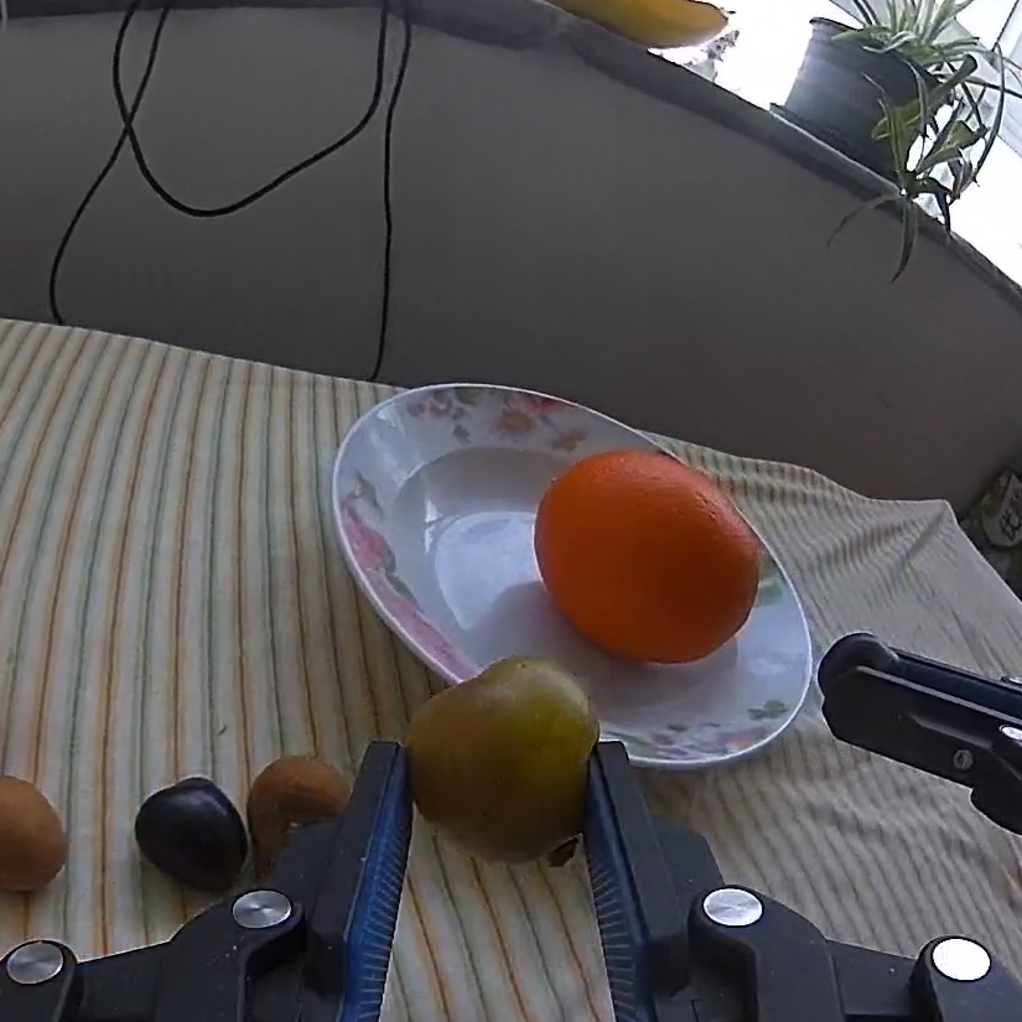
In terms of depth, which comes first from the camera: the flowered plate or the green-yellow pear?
The green-yellow pear is in front.
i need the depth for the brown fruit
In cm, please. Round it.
It's roughly 16 cm from the lens.
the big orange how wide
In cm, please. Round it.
I'd put it at 8 cm.
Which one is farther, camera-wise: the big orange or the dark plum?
It's the big orange.
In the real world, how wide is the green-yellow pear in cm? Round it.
I'd put it at 3 cm.
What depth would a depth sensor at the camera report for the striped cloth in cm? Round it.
It's about 21 cm away.
